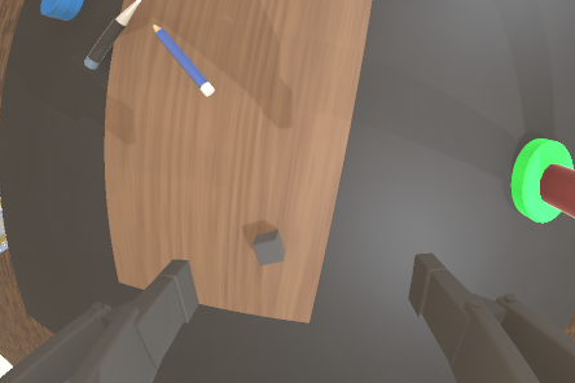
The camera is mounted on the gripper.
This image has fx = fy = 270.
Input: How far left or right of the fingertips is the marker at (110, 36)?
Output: Looks like 0.179 meters left.
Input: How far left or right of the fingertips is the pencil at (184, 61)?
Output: Looks like 0.099 meters left.
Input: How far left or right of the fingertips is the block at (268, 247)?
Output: Looks like 0.030 meters left.
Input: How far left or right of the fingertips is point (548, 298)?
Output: Looks like 0.362 meters right.
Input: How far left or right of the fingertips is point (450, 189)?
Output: Looks like 0.136 meters right.
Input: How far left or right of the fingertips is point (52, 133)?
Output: Looks like 0.298 meters left.
